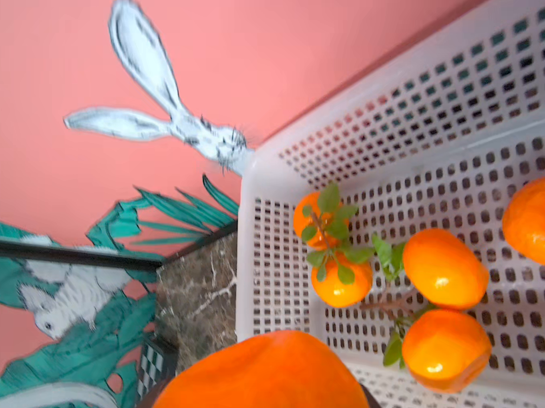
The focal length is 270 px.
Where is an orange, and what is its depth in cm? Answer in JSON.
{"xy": [447, 347], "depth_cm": 18.7}
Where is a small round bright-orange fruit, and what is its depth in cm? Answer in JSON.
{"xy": [447, 275], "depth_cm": 19.6}
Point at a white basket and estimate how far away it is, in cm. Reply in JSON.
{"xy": [509, 101], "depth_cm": 20.8}
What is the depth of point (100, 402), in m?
0.645
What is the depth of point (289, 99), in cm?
28.2
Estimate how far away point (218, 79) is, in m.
0.260
